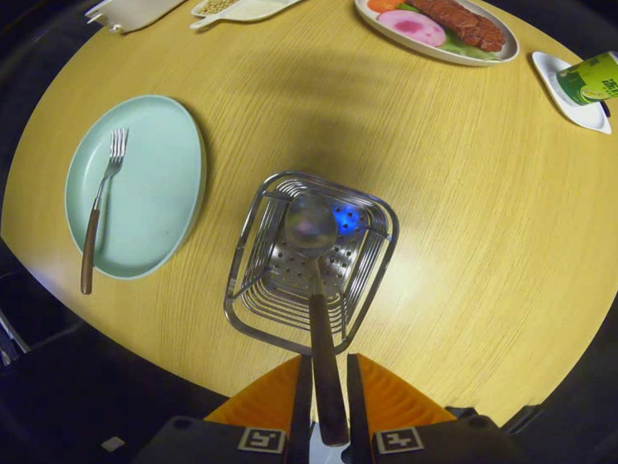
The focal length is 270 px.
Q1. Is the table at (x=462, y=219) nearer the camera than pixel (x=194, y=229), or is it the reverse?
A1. The table at (x=462, y=219), it seems.

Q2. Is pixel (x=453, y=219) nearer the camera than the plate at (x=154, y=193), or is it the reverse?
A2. Pixel (x=453, y=219), it seems.

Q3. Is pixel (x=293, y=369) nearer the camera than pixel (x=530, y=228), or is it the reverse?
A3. Pixel (x=293, y=369), it seems.

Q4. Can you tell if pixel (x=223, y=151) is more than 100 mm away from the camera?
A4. Yep

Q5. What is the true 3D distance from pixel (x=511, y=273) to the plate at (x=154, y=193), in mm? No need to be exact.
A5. Around 369 mm, point to point.

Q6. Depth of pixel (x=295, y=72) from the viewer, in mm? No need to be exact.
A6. 226 mm, roughly.

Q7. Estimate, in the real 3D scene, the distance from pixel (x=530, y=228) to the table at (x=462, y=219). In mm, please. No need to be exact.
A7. 82 mm or so.

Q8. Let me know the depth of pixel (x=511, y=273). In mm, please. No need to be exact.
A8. 208 mm or so.

